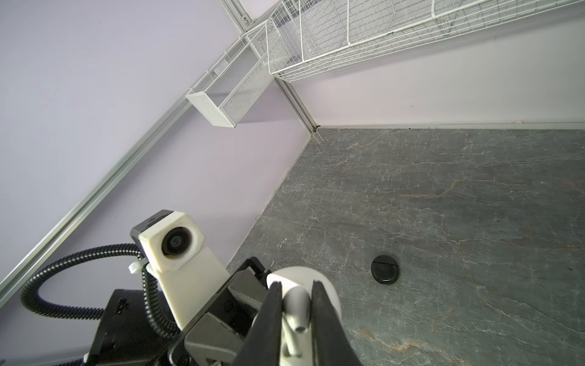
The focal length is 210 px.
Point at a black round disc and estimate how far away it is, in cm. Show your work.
Position in the image: (384, 266)
Edge pixels: (371, 269), (398, 269)
Apparent span = 398 − 371 = 27 px
True span ≈ 4.7 cm
Depth = focal length × true span / apparent span = 210 × 4.7 / 27 = 36.6 cm
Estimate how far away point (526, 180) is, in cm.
35.0
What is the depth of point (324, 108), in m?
0.755
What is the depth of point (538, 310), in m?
0.266
